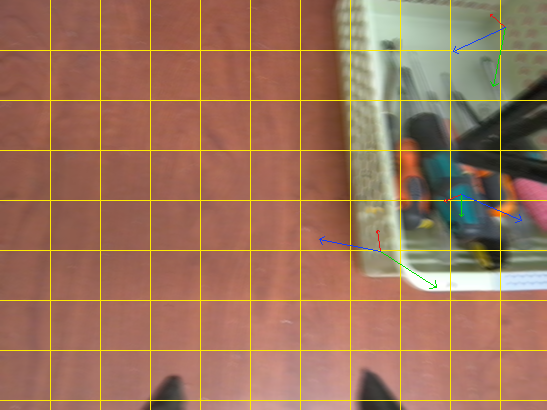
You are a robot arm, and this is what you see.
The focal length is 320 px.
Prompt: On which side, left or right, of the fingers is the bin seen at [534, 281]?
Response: right

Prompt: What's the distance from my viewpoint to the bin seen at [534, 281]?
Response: Maybe 21.1 centimeters.

